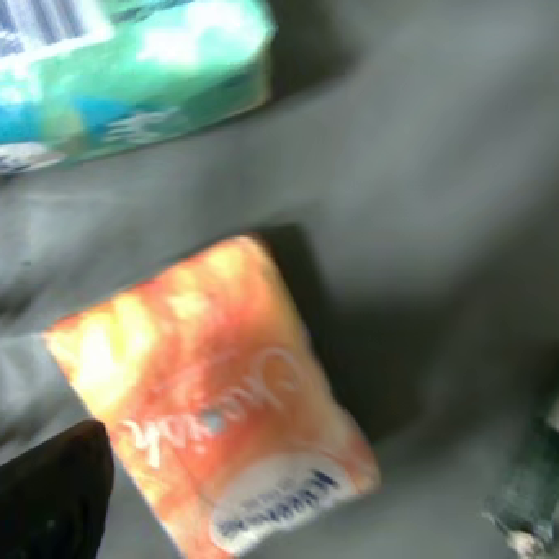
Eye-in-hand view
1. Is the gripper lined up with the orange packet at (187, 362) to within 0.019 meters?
no
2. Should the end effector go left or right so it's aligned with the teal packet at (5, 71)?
left
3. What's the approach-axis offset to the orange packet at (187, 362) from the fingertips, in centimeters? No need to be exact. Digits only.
3
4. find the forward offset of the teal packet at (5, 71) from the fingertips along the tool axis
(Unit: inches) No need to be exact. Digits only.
1
